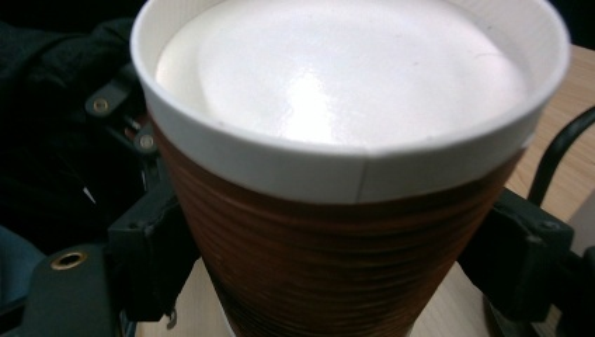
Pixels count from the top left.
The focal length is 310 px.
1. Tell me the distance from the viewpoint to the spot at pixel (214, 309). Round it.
9 in.
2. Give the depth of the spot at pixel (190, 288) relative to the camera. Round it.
10 in.
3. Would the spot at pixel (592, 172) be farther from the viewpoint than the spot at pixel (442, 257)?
Yep.
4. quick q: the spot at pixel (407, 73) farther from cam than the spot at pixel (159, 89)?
Yep.
